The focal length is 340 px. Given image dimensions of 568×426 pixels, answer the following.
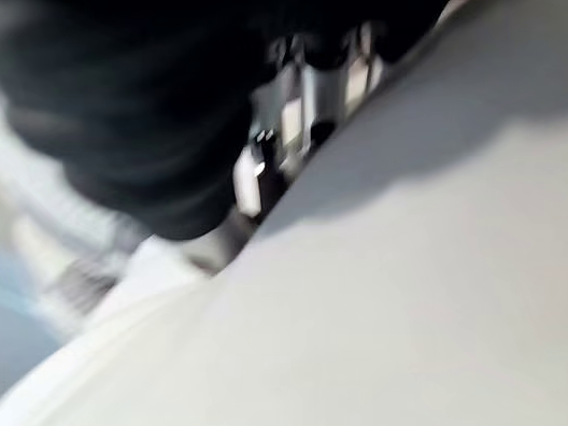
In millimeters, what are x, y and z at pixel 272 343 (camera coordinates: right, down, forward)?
(-3, 35, 89)

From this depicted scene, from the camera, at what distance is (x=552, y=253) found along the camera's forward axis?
0.066m

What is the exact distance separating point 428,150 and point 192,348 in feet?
0.277

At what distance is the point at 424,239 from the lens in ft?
0.244

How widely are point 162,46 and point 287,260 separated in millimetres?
56

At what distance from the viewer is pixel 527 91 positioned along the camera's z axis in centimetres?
8.2

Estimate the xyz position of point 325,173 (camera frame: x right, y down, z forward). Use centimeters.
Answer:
(1.1, -1.1, 9.4)

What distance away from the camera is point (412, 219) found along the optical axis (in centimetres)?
7.8

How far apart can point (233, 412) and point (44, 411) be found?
0.091m

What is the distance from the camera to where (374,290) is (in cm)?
7.3

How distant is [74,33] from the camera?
0.062 meters

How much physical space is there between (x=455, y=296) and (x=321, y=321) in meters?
0.028

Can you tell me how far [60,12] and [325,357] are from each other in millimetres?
89

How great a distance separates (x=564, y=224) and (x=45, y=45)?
103 millimetres

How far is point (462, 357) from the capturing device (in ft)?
0.205

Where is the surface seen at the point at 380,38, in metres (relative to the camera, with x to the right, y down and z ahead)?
(0.024, -0.044, 0.090)

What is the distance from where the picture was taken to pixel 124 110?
0.075m

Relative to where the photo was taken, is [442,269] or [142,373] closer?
[442,269]

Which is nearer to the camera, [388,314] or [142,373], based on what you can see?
[388,314]

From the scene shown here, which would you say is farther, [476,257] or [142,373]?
[142,373]

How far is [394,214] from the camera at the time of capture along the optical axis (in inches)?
3.15
